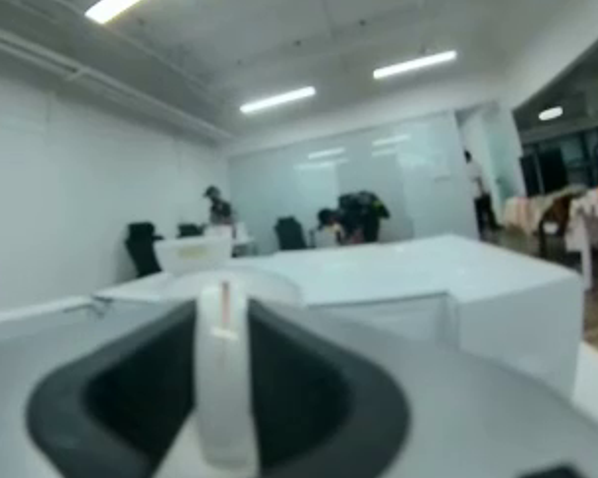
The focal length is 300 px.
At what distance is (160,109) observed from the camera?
149.75 inches

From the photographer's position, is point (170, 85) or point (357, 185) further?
point (357, 185)

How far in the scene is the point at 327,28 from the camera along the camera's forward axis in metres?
3.932

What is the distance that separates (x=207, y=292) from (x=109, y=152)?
4.099 meters

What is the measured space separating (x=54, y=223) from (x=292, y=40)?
432.5 cm

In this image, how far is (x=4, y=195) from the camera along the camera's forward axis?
1.964m

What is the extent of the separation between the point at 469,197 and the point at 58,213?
18.564 feet

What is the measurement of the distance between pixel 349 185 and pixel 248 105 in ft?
7.530

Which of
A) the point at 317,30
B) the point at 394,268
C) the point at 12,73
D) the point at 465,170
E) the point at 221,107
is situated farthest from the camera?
the point at 221,107

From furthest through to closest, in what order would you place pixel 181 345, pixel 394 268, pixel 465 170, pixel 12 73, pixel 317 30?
1. pixel 465 170
2. pixel 317 30
3. pixel 12 73
4. pixel 394 268
5. pixel 181 345

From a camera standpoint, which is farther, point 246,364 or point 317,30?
point 317,30

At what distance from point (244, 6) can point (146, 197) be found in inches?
120.07

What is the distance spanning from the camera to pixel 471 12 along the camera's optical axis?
375.5cm

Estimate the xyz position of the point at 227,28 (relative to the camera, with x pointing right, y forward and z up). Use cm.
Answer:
(-91.9, 346.7, 300.2)

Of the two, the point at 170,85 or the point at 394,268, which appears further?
the point at 170,85

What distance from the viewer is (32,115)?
2181 mm

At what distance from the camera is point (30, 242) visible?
2.233 metres

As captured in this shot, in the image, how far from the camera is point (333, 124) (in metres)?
5.297

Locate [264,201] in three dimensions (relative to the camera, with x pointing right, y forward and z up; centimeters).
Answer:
(-64.7, 570.6, 70.7)

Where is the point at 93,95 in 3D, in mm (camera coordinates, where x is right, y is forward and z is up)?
(-2688, 2967, 1818)

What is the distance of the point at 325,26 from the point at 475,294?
488.5 cm

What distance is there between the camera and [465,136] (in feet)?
15.539

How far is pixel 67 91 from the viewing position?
259.2 centimetres
